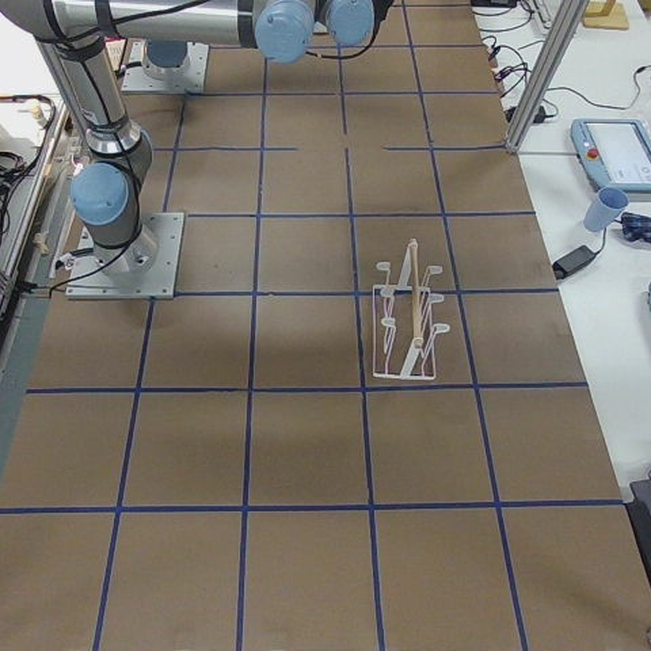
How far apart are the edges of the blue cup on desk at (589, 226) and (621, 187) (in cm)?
12.9
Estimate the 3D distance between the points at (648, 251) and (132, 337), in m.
1.334
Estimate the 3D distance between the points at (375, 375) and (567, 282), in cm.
60.2
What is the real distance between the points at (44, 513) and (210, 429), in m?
0.340
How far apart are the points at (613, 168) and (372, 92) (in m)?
0.737
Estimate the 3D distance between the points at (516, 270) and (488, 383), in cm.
31.1
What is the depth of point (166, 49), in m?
1.346
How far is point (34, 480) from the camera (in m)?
0.974
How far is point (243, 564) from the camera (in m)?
0.900
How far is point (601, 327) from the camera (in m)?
1.218
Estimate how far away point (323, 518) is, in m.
0.934
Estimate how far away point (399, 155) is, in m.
1.402
